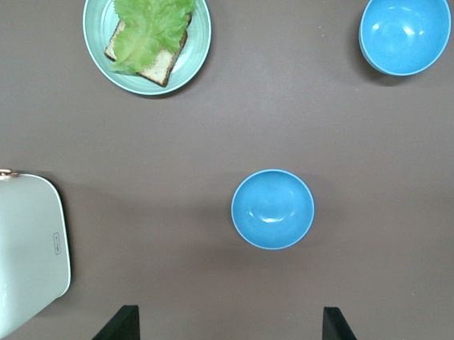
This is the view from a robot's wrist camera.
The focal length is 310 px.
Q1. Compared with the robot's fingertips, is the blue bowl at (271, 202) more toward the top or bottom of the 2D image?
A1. Top.

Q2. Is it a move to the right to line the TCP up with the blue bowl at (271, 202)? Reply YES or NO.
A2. YES

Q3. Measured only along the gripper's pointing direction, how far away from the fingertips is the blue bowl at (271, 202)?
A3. Roughly 0.392 m.

